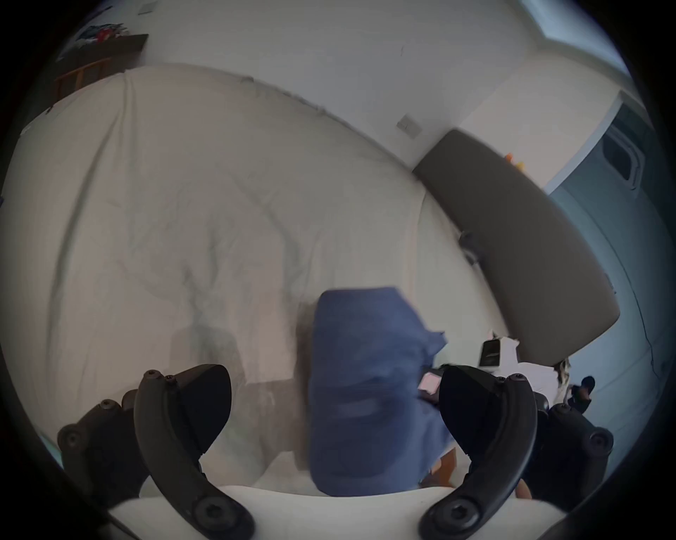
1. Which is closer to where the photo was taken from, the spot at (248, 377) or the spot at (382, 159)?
The closer one is the spot at (248, 377).
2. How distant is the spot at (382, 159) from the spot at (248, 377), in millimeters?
Around 971 mm, point to point.
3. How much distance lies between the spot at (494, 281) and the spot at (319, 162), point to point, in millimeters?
Approximately 817 mm.
